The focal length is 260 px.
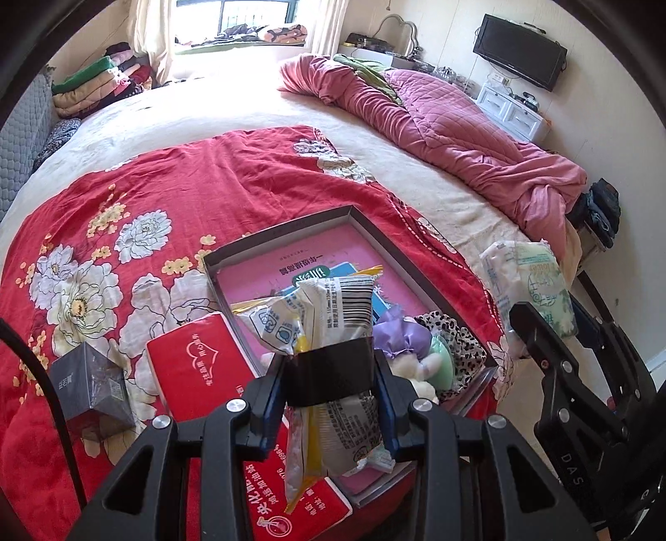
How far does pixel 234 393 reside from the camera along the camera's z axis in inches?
5.93

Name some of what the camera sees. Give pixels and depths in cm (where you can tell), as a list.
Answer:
- red rectangular tissue pack (200,366): 15.3 cm
- gray box (291,233): 33.1 cm
- leopard-print cloth (458,345): 24.5 cm
- dark grey cube-shaped box (94,387)
- red floral blanket (200,187): 38.5 cm

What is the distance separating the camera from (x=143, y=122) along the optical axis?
567 mm

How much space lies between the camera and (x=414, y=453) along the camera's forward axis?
0.063m

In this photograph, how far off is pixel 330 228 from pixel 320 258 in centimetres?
5.8

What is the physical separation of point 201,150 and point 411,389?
599 mm

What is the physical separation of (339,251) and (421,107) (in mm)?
672

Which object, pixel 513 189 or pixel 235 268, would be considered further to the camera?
pixel 513 189

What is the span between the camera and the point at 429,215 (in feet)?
1.435

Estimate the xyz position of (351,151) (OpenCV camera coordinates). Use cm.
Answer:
(4.9, -33.7, 55.0)

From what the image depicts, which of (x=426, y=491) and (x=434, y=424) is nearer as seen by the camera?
(x=426, y=491)

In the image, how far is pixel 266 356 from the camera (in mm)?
229

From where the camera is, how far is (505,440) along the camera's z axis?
0.177 feet

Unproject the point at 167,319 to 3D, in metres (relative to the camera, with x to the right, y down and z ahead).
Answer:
(-0.183, 0.031, 0.243)

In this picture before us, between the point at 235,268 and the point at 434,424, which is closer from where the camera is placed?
the point at 434,424

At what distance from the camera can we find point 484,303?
1.081ft

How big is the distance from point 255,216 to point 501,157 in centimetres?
73.1

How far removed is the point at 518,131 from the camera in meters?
1.173
